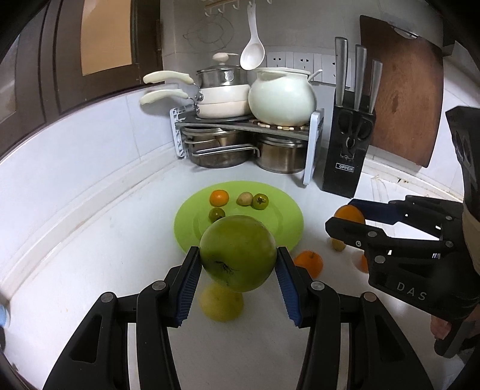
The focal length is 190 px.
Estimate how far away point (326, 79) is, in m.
0.386
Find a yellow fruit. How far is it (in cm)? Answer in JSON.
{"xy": [220, 304], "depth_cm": 17.0}
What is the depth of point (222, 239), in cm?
9.8
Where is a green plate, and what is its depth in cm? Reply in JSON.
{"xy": [282, 217], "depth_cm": 31.9}
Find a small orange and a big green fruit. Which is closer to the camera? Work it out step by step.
Small orange: pixel (219, 198), depth ≈ 34.5 cm
Big green fruit: pixel (237, 248), depth ≈ 9.5 cm
Compare the depths: 9.5 < 34.5
Closer to the camera: big green fruit
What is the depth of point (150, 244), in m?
0.290
